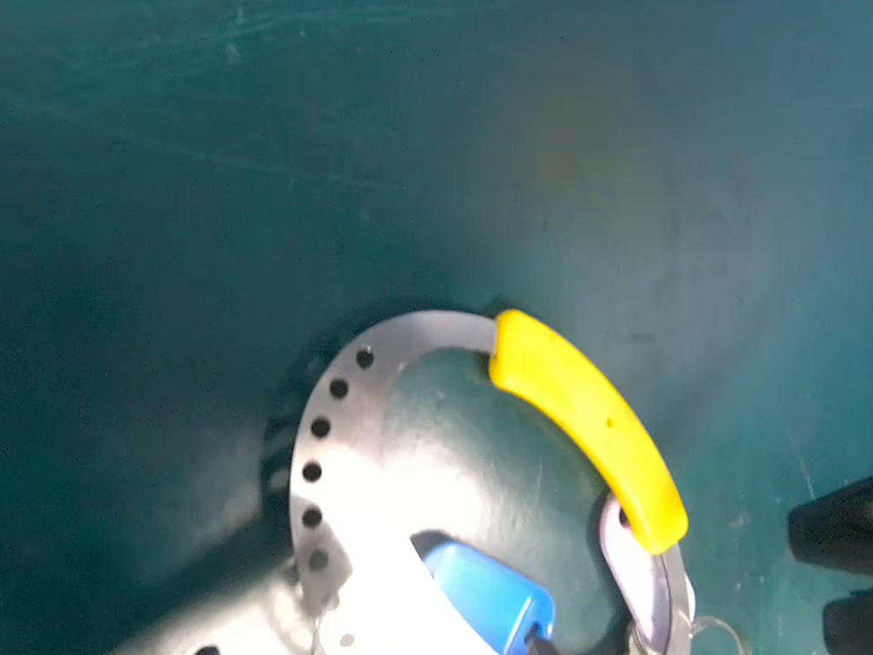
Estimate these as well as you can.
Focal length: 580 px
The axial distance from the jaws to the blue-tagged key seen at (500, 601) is 0.030 meters.
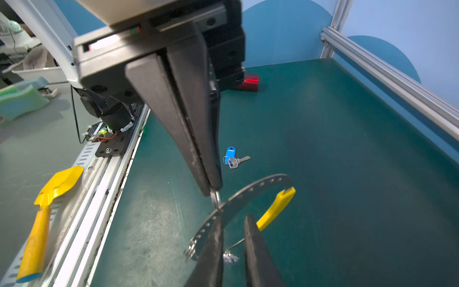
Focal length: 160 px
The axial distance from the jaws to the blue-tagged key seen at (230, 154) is 0.268 meters.
